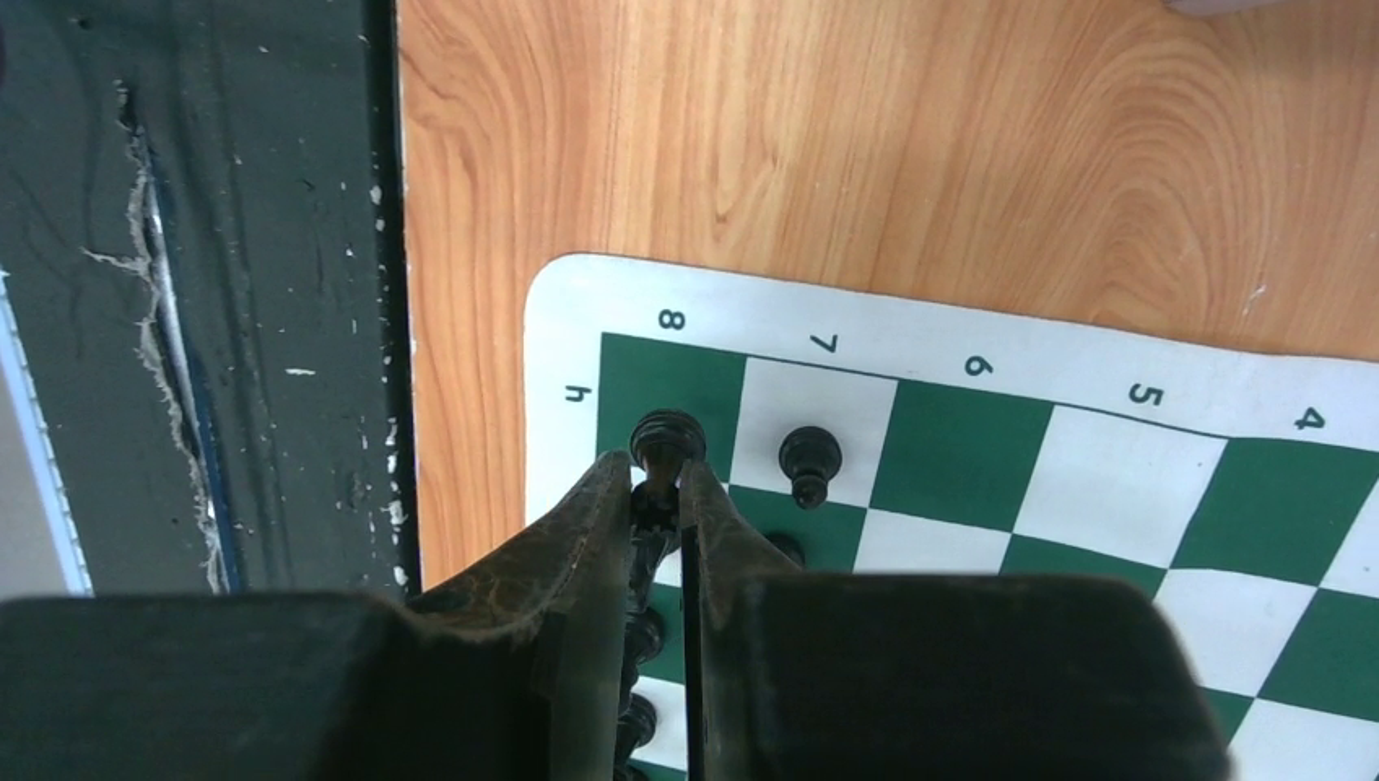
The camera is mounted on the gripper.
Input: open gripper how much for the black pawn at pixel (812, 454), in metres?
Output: about 0.015 m
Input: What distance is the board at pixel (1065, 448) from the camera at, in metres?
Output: about 0.169 m
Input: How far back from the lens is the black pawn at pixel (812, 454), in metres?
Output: about 0.175 m
